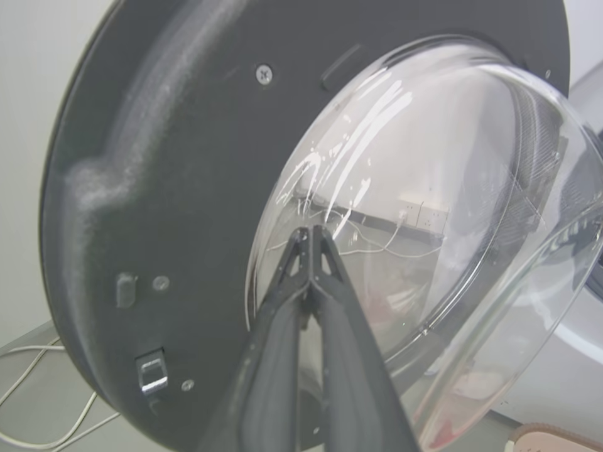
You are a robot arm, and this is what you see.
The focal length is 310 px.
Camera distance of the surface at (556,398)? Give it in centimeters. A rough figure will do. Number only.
50
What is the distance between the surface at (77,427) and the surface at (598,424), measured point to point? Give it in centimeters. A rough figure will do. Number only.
94
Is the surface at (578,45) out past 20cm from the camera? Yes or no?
yes
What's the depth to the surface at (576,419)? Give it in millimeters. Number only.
488
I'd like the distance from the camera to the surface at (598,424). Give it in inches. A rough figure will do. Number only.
19
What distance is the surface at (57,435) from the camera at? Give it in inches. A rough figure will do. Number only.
23
